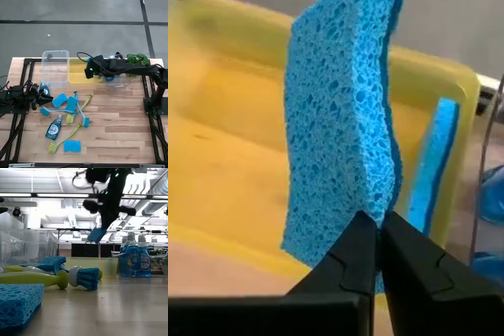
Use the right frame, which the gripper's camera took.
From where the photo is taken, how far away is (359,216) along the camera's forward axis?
0.099 metres

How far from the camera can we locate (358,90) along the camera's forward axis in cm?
10.7

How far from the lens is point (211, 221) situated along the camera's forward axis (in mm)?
285

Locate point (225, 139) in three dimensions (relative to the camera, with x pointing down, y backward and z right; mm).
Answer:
(-26, -305, -100)

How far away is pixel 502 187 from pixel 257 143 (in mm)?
206

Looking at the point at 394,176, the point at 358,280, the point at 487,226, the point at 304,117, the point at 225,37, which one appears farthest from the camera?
the point at 225,37

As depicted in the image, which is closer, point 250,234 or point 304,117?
point 304,117

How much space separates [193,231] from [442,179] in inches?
8.04

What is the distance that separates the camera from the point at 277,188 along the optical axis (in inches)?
11.47

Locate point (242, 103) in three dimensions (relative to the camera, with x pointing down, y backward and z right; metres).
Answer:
(-0.060, -0.313, -0.087)

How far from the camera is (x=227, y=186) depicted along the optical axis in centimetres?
29.3

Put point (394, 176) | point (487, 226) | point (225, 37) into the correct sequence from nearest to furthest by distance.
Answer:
point (394, 176)
point (487, 226)
point (225, 37)

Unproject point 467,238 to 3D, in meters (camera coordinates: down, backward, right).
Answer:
(0.058, -0.270, 0.109)

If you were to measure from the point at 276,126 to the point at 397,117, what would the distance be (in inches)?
4.37

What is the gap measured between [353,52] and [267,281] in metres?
0.216

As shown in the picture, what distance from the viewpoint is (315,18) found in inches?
4.94

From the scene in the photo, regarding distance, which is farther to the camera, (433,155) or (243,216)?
(243,216)

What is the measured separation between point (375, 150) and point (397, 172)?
0.010m

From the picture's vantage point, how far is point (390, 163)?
105 millimetres

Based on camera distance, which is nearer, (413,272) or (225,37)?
(413,272)

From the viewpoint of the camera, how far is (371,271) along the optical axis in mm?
67

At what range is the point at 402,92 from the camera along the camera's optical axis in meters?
0.296

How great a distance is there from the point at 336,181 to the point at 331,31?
0.175 ft
